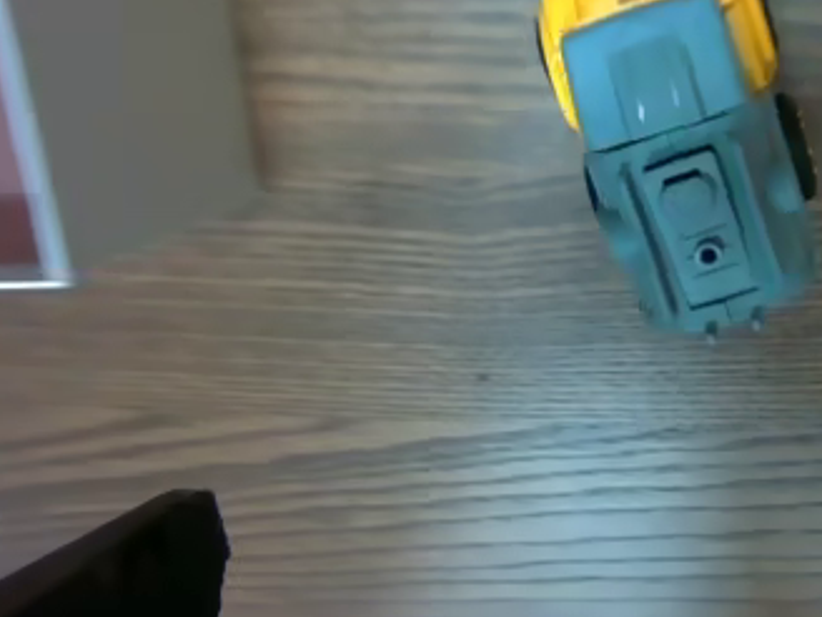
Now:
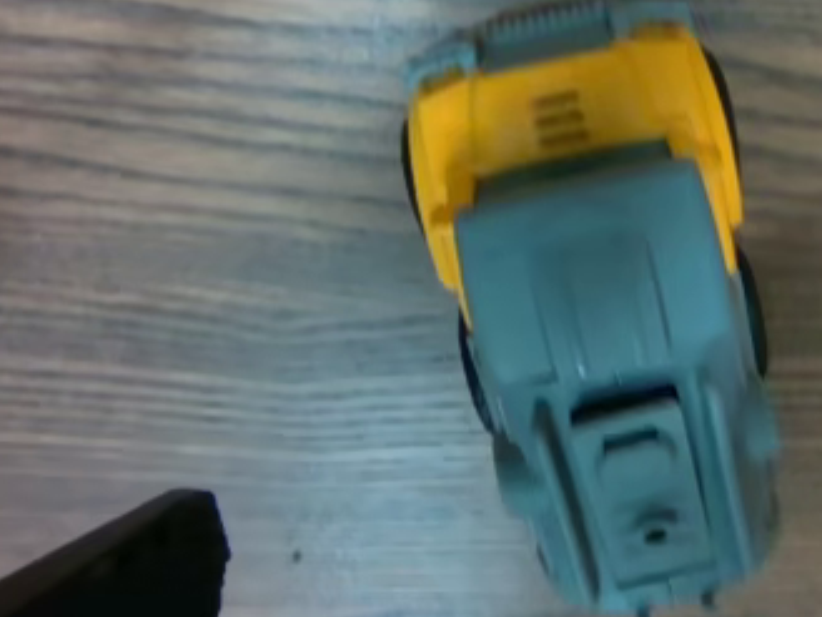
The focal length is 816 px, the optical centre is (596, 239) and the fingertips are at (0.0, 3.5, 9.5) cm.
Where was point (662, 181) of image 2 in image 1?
[689, 3]
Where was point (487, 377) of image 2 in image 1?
[590, 157]
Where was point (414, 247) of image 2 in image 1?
[551, 115]
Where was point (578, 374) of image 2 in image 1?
[644, 138]
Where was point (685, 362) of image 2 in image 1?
[718, 128]
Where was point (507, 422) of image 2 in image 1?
[606, 190]
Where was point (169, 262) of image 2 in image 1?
[390, 147]
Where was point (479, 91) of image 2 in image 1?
out of view
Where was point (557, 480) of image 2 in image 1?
[637, 215]
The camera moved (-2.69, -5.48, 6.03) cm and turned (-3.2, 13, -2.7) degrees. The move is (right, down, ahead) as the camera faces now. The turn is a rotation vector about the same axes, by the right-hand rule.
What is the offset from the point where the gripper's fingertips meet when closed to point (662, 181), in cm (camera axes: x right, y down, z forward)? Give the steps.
Match in image 1: (689, 3)
Lens distortion: small
With the camera's turn undone = (689, 3) rotated by (3.2, -13, 2.7) degrees = (515, -47)
Shift in y = -47 - 181 = -228 px
Pixels from centre = -47 - 239 = -286 px
Depth = (focal length * move down - pixels from centre * move ahead) / shift = (816 * (-5.48) - (-286) * 6.03) / (-228) = (-4471.68 - (-1724.58)) / (-228) = -2747.1 / (-228) = 12.0 cm
Right of the camera = (x - centre x) * depth / focal length = (662 - 596) * 12.0 / 816 = 1.0 cm
Down from the camera = (y - centre y) * depth / focal length = (181 - 239) * 12.0 / 816 = -0.9 cm
Offset = (right, down, depth) - fingertips = (1.0, -0.9, 12.0) - (0.0, 3.5, 9.5) = (1.0, -4.4, 2.5) cm
Between the fingers? no
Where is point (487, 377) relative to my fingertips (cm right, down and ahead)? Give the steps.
Match in image 1: (590, 157)
Lens distortion: small
With the camera's turn undone = (590, 157) rotated by (3.2, -13, 2.7) degrees = (406, 103)
Shift in y = 103 - 377 = -274 px
Pixels from centre = 103 - 239 = -136 px
Depth = (focal length * move down - pixels from centre * move ahead) / shift = (816 * (-5.48) - (-136) * 6.03) / (-274) = (-4471.68 - (-820.08)) / (-274) = -3651.6 / (-274) = 13.3 cm
Right of the camera = (x - centre x) * depth / focal length = (487 - 596) * 13.3 / 816 = -1.8 cm
Down from the camera = (y - centre y) * depth / focal length = (377 - 239) * 13.3 / 816 = 2.2 cm
Offset = (right, down, depth) - fingertips = (-1.8, 2.2, 13.3) - (0.0, 3.5, 9.5) = (-1.8, -1.3, 3.8) cm
Between the fingers? no
